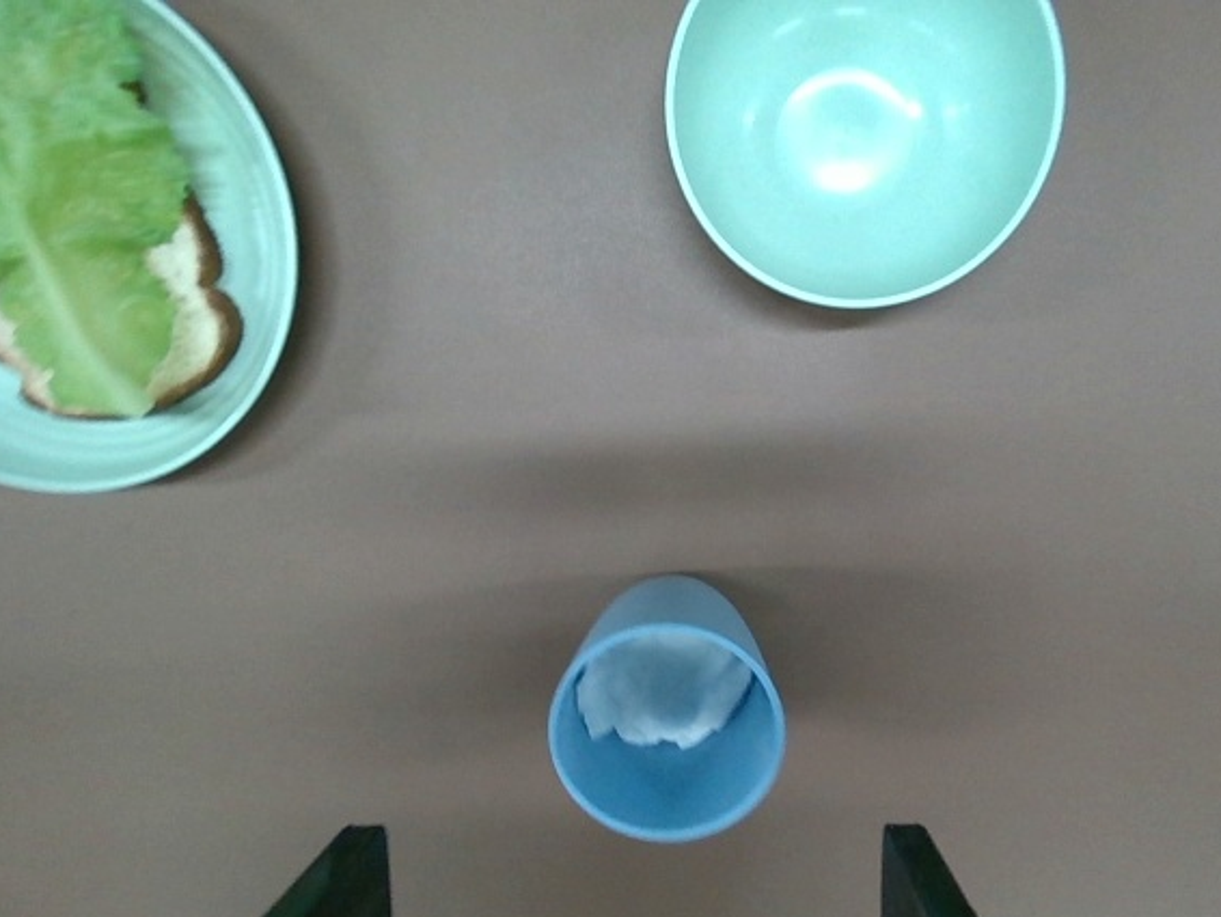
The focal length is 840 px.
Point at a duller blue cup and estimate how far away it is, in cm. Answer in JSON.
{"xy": [671, 669], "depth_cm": 34.5}
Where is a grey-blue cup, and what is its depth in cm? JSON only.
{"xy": [656, 792], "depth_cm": 31.4}
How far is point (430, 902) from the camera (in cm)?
40.9
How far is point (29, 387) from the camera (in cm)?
33.2
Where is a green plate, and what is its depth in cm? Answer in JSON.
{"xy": [52, 454], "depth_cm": 34.6}
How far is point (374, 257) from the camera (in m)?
0.34
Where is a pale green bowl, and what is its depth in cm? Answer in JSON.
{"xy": [863, 145], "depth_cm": 32.5}
